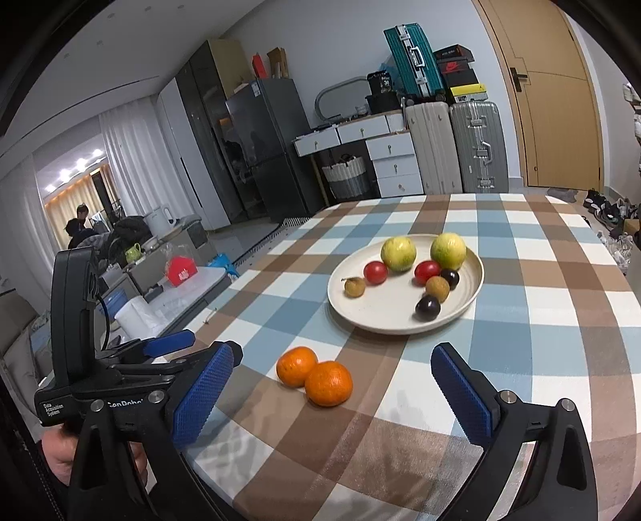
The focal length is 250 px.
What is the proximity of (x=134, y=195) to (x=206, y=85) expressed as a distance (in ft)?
5.65

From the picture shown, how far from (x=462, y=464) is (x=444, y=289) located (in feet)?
0.59

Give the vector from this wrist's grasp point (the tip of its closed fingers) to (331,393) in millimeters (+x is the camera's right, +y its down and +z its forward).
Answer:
(-2, 58, 57)

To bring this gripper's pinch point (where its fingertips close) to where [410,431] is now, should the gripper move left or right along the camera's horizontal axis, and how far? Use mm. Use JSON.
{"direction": "right", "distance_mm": 60}

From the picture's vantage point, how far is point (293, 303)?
1.173 feet

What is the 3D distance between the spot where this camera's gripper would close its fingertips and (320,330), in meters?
0.17

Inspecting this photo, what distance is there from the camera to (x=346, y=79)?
1688 mm

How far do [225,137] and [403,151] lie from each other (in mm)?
1914

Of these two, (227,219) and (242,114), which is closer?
(242,114)

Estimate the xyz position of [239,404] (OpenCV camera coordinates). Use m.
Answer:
(-0.099, 0.135, 0.225)

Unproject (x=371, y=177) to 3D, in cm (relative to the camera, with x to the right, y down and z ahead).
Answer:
(32.4, -83.5, 191.7)

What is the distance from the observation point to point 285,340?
29.5 cm

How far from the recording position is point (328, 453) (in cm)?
16.1

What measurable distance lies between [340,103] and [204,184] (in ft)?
6.57

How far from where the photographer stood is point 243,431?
7.66 inches

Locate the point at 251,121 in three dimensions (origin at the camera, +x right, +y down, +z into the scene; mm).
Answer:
(-748, -1450, 1852)

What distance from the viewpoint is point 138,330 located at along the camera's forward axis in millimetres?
564

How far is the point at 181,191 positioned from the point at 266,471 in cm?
379.4

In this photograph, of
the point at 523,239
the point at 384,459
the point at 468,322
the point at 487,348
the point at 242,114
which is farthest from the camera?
the point at 242,114

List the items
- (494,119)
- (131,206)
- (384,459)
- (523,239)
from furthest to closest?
(131,206)
(494,119)
(523,239)
(384,459)

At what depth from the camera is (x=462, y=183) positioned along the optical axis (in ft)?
4.83

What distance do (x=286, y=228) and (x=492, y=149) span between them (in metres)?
1.83

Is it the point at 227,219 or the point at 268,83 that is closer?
the point at 268,83

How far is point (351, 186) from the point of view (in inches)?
74.25

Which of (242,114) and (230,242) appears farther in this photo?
(230,242)

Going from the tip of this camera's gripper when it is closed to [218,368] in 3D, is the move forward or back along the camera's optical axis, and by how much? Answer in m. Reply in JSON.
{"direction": "back", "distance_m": 0.036}

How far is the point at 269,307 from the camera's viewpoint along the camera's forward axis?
36.8 cm
